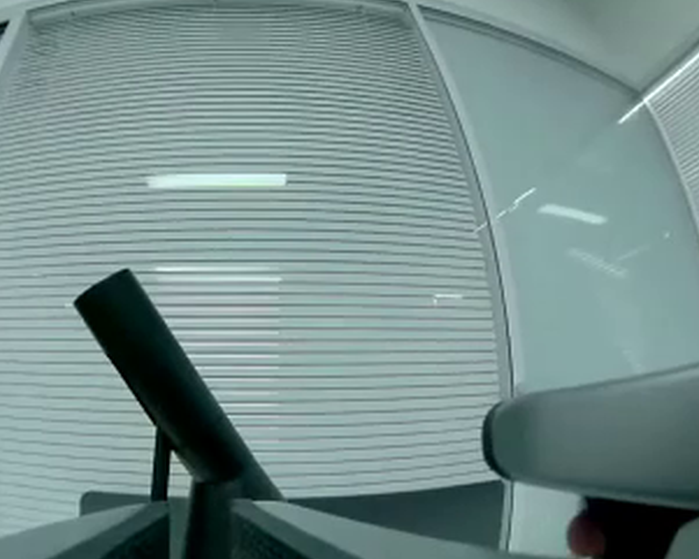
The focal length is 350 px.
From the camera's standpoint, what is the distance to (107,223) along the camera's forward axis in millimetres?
568

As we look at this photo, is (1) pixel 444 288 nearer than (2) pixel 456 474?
No

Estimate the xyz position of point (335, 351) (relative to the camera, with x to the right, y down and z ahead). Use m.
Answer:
(-0.022, 0.130, 0.650)

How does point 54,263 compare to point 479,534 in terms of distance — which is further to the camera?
point 479,534

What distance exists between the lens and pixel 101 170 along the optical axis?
1.951 feet

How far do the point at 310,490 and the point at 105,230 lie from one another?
0.625 metres

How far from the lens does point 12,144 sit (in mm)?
536

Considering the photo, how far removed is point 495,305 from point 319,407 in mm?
450

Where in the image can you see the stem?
(203, 543)

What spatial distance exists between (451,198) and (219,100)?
56.7 cm

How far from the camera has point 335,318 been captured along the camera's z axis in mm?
669

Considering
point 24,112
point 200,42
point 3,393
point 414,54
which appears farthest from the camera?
point 414,54

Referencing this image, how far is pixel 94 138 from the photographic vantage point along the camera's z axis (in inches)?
24.07

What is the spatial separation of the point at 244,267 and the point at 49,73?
0.750 metres

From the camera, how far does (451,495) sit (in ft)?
1.980

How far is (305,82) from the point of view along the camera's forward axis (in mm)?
836

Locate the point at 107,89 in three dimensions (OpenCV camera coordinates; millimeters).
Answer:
(-520, -487, 661)

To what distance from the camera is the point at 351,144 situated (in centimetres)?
81.2
